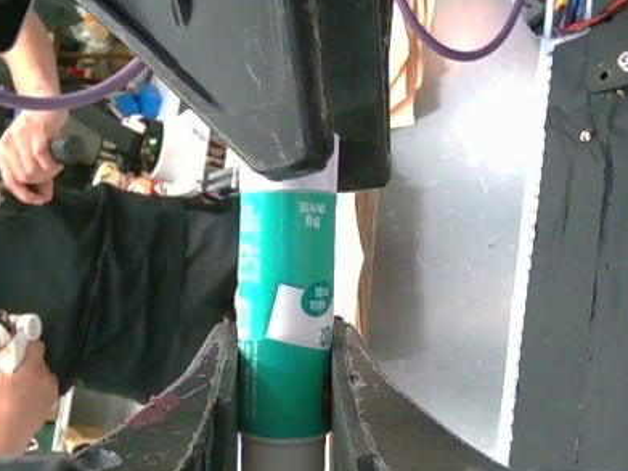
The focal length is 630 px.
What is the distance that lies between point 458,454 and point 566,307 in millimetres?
365

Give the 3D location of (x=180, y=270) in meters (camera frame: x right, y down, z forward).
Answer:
(-0.204, 0.054, 0.959)

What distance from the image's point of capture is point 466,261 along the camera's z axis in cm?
50.3

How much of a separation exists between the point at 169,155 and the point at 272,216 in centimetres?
92.4

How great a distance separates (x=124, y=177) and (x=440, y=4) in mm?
685

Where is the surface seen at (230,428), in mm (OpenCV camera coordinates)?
(-14, 33, 107)

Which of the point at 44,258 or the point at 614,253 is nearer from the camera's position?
the point at 614,253

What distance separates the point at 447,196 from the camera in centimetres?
53.7

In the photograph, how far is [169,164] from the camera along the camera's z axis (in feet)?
3.303

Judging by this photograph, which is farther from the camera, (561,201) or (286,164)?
(561,201)

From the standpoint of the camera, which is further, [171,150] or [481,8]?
[171,150]

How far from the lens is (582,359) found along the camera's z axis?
0.399 metres

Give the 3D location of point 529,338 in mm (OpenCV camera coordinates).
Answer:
(149, 71, 436)

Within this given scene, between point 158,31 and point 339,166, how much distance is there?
0.142 feet

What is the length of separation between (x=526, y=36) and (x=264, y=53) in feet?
1.461

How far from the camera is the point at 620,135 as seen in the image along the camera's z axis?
0.405m

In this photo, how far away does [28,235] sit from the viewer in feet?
2.955

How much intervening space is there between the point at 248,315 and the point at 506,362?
0.368m

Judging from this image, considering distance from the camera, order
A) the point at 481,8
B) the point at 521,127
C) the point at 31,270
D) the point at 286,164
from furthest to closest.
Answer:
the point at 31,270 → the point at 481,8 → the point at 521,127 → the point at 286,164

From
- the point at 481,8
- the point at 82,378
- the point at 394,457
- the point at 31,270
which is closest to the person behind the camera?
the point at 394,457

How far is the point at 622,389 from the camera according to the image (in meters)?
0.374

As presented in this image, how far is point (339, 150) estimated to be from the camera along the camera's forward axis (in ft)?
0.422

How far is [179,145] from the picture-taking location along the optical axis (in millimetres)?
1013
